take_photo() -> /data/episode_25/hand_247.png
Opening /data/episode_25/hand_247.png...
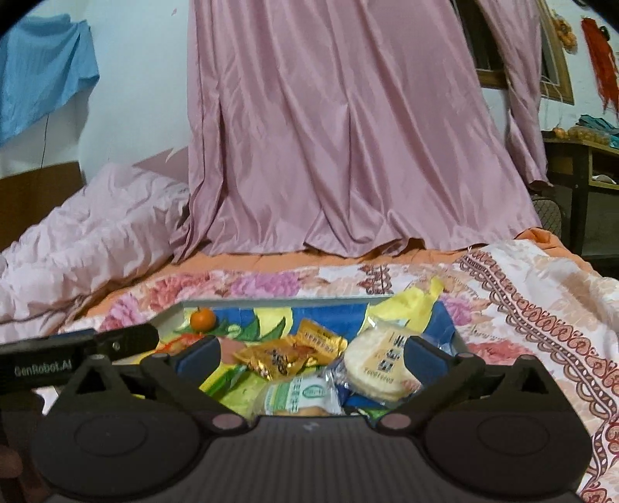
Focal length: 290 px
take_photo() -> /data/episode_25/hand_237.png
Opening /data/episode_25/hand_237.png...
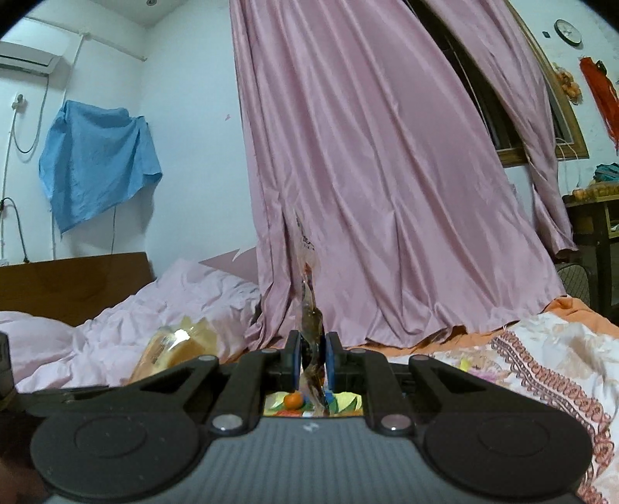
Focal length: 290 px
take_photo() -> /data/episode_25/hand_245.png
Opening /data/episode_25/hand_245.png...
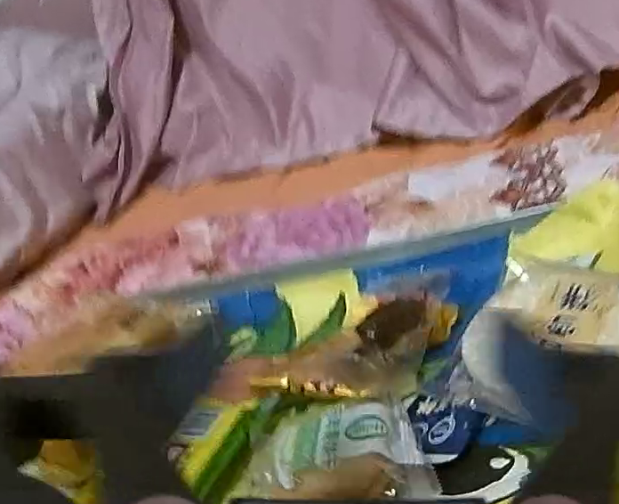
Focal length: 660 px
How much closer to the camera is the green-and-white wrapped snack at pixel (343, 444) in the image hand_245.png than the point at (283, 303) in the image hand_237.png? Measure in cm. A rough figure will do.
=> 87 cm
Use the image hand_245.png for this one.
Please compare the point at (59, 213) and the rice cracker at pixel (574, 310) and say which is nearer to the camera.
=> The rice cracker at pixel (574, 310)
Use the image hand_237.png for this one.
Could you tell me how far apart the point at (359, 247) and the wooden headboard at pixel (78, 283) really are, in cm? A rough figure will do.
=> 140 cm
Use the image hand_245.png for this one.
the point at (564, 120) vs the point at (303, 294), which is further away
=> The point at (564, 120)
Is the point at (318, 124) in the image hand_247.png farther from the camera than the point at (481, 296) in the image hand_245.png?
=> Yep
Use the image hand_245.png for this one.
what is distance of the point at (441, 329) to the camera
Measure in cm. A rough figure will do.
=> 31 cm
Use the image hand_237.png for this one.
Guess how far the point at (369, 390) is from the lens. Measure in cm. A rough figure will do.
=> 7 cm
